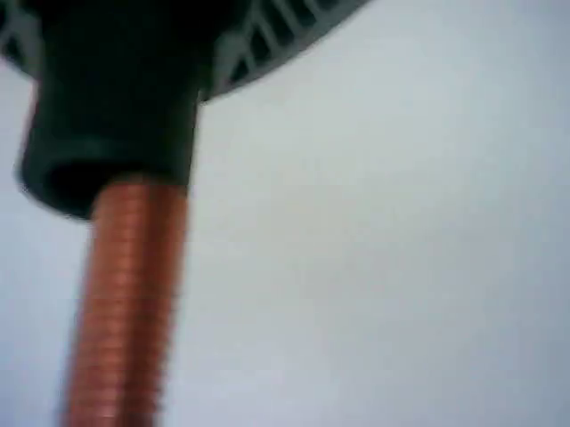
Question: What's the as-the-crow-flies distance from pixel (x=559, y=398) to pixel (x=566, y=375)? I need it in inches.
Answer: ~0.6 inches

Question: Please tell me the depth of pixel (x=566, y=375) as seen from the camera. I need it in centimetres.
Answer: ~21.2 centimetres

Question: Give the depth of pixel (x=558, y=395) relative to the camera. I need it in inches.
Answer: ~8.1 inches

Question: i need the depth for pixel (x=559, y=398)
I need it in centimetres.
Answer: ~20.4 centimetres

